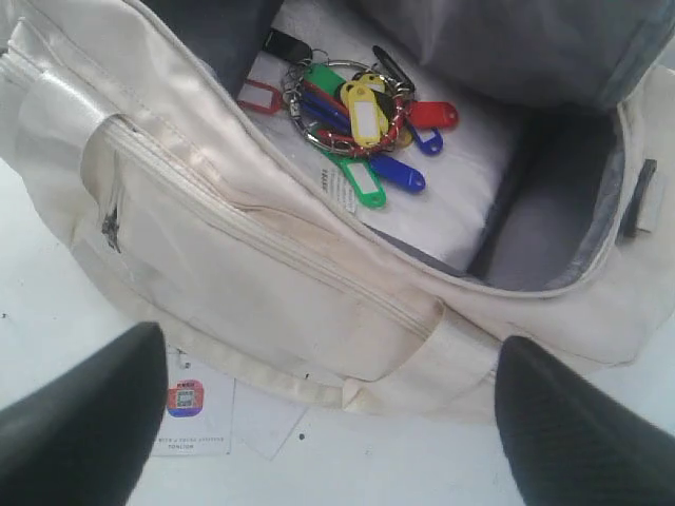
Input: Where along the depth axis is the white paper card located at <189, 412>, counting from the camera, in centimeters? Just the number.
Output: 38.1
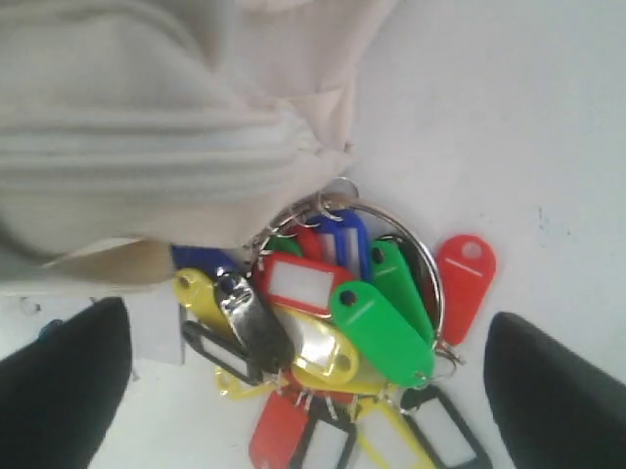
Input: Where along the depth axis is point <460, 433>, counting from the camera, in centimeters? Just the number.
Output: 20.1
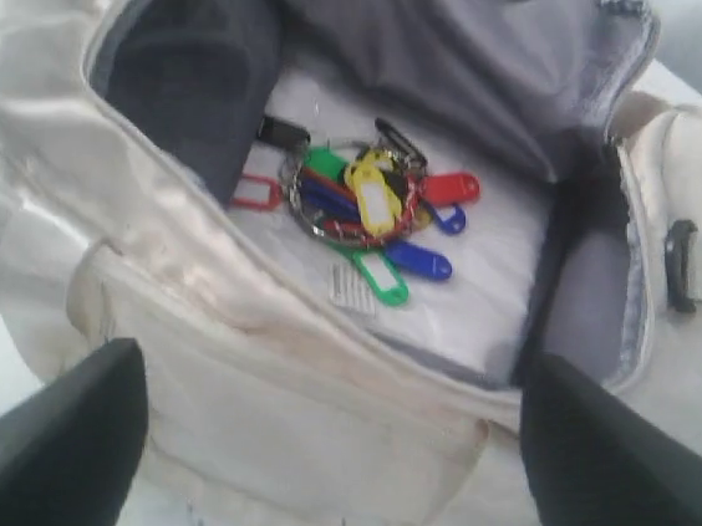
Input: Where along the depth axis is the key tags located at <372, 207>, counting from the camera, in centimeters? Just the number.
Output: 39.7
